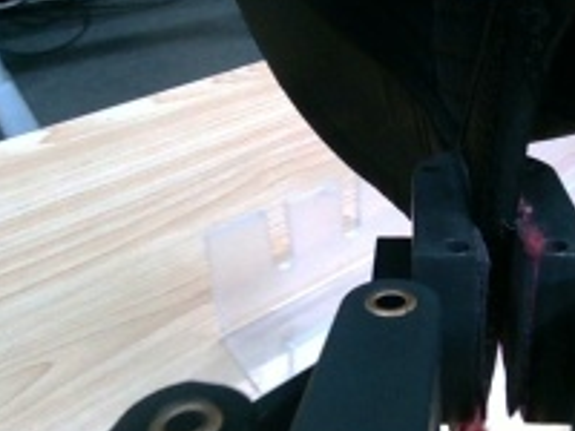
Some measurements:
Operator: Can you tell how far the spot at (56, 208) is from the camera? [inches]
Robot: Estimated at 14.8 inches.
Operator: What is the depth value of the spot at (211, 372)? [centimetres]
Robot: The depth is 29.7 centimetres.
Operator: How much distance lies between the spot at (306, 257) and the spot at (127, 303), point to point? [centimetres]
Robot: About 8.9 centimetres apart.
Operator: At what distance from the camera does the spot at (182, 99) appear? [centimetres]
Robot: Maybe 45.4 centimetres.
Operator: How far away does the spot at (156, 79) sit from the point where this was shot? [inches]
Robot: 63.4 inches.
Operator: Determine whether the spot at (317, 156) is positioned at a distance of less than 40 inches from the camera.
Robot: Yes
